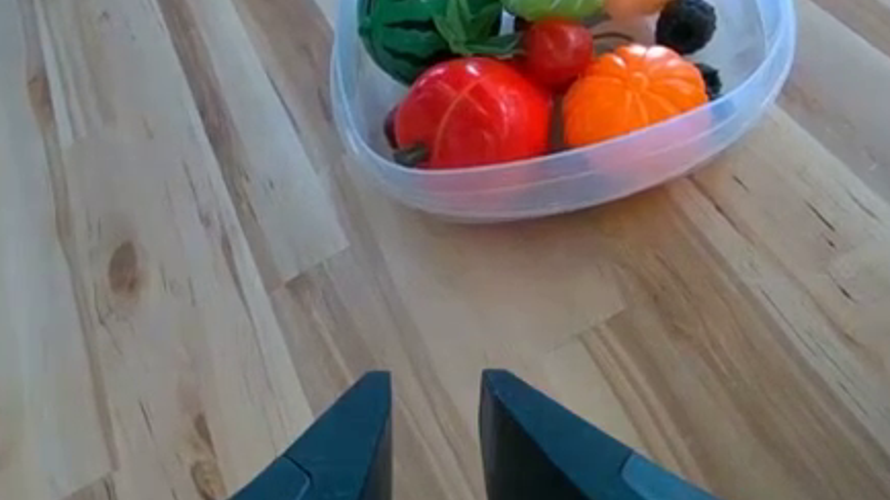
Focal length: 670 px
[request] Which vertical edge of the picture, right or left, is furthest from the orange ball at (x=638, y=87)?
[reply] Left.
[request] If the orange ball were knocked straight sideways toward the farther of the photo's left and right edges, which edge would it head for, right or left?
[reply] Left.
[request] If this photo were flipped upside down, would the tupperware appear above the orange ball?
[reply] Yes.
